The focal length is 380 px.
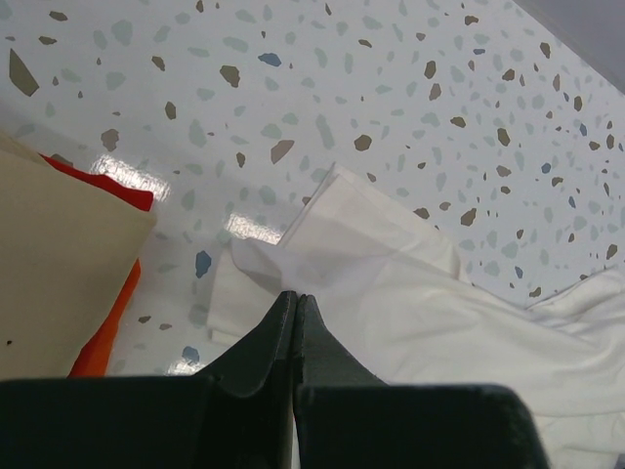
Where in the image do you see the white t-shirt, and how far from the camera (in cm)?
(410, 294), 35.6 cm

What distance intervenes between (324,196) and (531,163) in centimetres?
25.7

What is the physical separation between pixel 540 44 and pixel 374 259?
331mm

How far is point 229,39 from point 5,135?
0.594 ft

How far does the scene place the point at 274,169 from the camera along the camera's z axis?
32.7 cm

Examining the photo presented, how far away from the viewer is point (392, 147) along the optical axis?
1.203 ft

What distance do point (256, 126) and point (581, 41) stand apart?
1.391 feet

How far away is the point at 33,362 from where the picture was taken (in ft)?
0.593

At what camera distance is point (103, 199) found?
200mm

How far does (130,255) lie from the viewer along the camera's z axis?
0.207 metres

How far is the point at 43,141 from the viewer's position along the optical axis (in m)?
0.269

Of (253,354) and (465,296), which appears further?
(465,296)

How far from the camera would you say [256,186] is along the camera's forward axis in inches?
12.65

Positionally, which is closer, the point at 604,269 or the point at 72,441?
the point at 72,441

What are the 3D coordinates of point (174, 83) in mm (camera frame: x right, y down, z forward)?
(-115, -122, 300)

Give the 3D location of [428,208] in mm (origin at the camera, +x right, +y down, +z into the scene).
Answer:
(109, -29, 381)

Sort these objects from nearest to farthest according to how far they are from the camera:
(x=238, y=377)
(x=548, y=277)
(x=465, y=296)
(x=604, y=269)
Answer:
(x=238, y=377) → (x=465, y=296) → (x=548, y=277) → (x=604, y=269)

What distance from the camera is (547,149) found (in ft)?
1.436

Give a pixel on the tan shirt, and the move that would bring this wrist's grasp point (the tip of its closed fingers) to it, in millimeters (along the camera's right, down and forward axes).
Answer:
[49,254], offset (-127, -16, 40)
